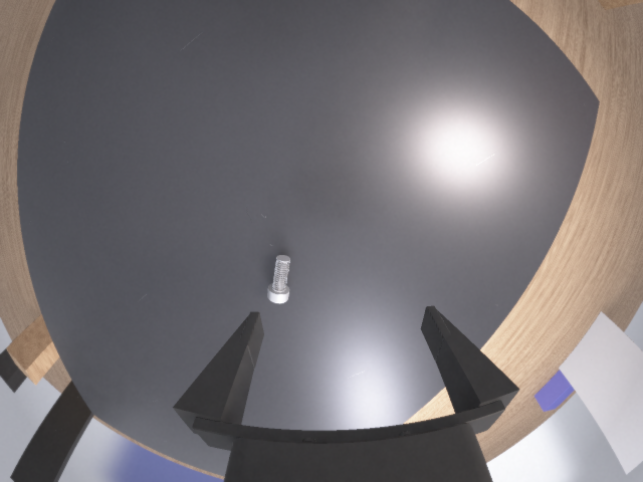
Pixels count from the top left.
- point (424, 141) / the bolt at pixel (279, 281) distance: 8 in.
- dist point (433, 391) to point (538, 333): 60 in.
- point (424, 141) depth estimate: 9 in.
